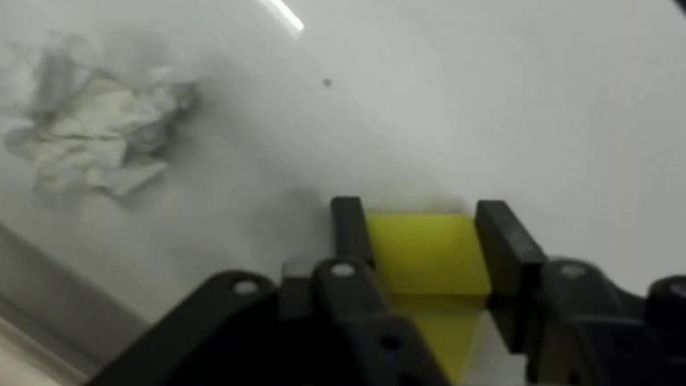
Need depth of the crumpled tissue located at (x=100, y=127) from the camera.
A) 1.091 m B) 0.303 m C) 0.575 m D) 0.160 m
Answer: D
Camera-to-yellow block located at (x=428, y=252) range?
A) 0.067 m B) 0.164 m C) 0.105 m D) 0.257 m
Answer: B
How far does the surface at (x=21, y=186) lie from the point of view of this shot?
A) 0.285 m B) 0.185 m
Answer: B
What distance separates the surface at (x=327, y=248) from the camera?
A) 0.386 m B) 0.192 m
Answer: B
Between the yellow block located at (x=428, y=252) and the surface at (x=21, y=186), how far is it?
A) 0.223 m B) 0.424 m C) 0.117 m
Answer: C
